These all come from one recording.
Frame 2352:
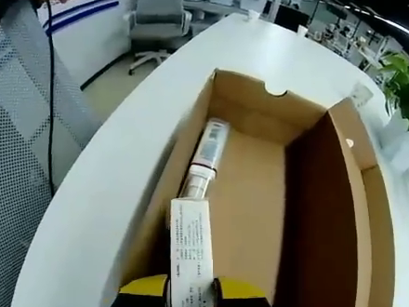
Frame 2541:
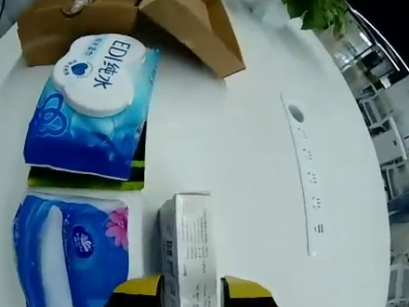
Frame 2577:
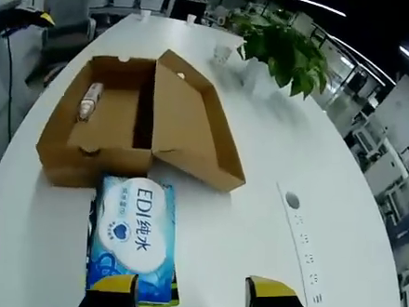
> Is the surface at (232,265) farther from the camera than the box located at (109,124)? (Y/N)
N
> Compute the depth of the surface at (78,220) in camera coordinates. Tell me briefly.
Close to 21.8 cm.
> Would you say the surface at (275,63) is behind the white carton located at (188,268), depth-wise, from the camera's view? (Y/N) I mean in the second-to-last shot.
Y
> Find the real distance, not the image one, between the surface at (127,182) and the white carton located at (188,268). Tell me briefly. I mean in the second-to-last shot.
9.9 cm or so.
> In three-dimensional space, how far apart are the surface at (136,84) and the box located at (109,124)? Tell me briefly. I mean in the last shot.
Roughly 15.3 cm in a straight line.
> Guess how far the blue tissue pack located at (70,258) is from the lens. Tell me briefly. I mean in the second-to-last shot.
8.1 cm.
